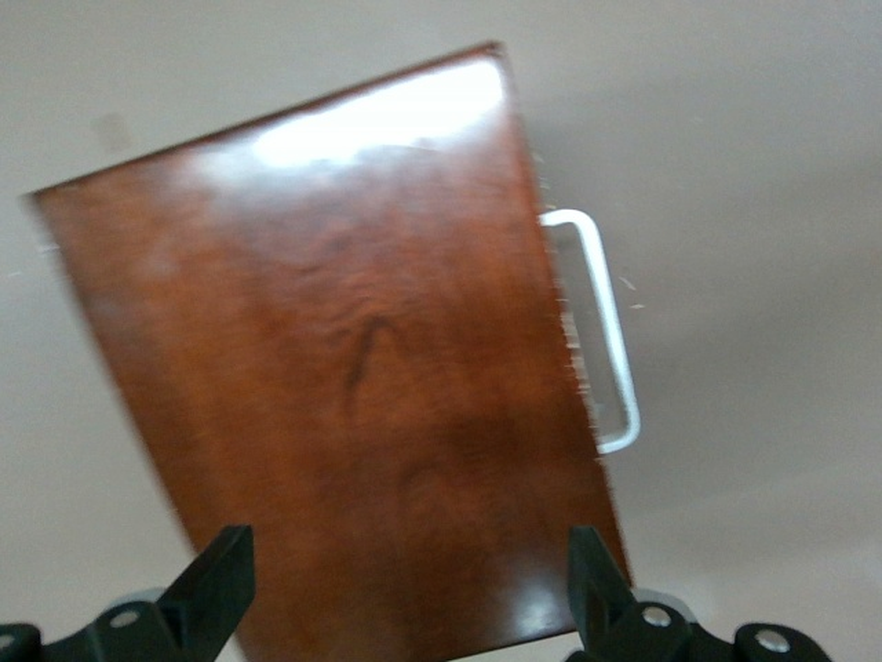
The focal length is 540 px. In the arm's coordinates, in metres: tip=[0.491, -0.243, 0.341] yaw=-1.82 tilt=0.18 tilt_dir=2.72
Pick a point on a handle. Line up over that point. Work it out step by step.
Handle: pixel (608, 331)
Spot straight below the gripper: (434, 382)
Offset right in the image ≈ 0.153 m
Offset up in the image ≈ -0.028 m (measured parallel to the ground, though from here the point appears above the landing spot)
Image right, in the arm's axes = (cos(yaw), sin(yaw)) = (cos(-1.82), sin(-1.82)) = (-0.247, -0.969)
Image up, in the arm's axes = (-sin(yaw), cos(yaw)) = (0.969, -0.247)
Move = offset right × image right + offset up × image up = 0.153 × (-0.247, -0.969) + (-0.028) × (0.969, -0.247) = (-0.065, -0.141) m
New position = tip + move = (0.491, -0.243) + (-0.065, -0.141) = (0.426, -0.384) m
Distance to move = √((-0.065)² + (-0.141)²) = 0.155 m
Lined up to begin with (within 0.02 m)? 0.155 ≥ 0.02, so no
